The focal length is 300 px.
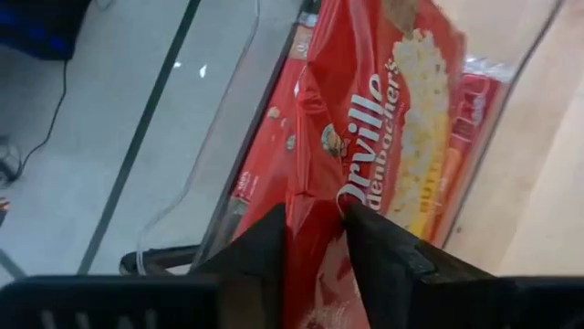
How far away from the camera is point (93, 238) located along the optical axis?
1510mm

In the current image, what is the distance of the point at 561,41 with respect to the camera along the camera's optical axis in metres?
0.213

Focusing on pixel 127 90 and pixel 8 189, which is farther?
pixel 8 189

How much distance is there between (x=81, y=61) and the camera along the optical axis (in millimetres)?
1743

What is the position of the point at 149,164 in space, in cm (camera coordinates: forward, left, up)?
(144.4, 71.2, 1.2)

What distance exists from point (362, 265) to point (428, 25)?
116 mm

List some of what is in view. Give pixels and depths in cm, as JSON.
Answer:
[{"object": "popcorn bag", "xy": [383, 137], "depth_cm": 11.4}]

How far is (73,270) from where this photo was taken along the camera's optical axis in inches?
60.25

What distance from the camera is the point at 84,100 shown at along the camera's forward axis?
168.5cm

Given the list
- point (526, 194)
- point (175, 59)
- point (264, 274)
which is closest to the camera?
point (264, 274)

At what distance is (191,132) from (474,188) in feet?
4.356

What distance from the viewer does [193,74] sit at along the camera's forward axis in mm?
1423

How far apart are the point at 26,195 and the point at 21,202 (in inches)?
2.25

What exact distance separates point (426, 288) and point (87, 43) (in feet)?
7.369

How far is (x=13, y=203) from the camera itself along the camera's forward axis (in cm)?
179.0

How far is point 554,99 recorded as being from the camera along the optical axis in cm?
20.9

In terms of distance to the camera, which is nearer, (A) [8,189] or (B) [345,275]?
(B) [345,275]

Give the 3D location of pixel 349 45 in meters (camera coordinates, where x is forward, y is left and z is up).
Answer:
(0.099, -0.019, 0.041)
